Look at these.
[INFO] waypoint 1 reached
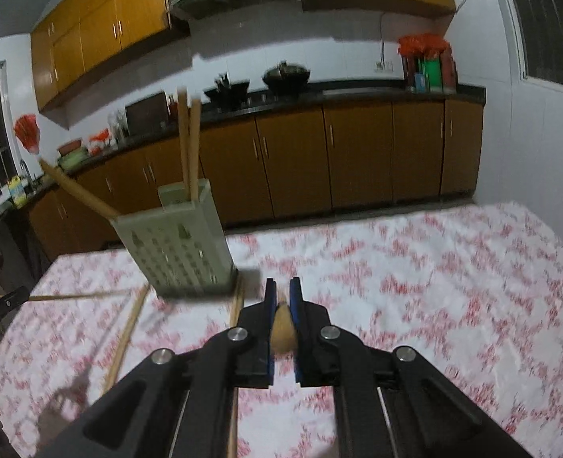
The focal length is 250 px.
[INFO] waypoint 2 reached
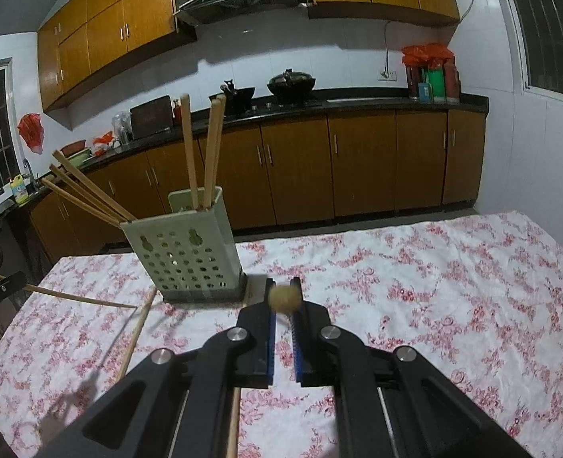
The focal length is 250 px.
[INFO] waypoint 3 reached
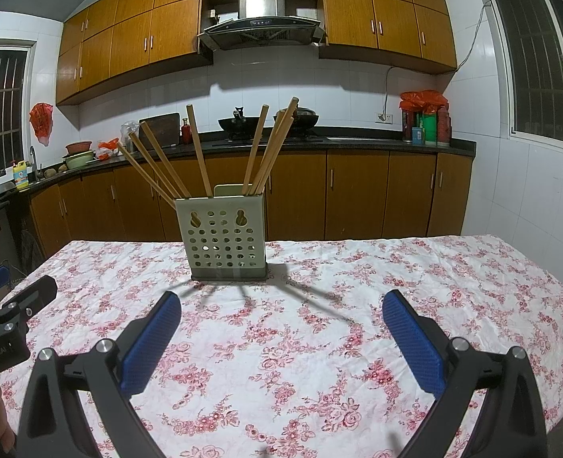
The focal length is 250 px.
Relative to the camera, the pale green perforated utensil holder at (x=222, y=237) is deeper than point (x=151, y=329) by 0.9 ft.
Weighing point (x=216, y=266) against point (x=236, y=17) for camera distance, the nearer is point (x=216, y=266).
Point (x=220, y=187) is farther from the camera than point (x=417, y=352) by 1.0 ft.
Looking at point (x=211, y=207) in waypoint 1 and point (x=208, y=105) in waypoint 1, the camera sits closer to point (x=211, y=207) in waypoint 1.
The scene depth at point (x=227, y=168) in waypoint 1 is 4.7 ft.
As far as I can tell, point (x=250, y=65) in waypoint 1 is 5.1 ft from the camera.
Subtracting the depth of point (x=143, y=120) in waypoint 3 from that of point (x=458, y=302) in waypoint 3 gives -5.0 ft.
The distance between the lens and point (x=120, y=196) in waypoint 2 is 5.0 ft.
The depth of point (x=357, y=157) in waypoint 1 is 4.5 ft.
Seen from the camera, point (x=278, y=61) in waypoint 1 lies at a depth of 5.1 ft.
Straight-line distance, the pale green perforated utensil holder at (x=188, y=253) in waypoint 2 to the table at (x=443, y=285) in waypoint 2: 1.1 ft.
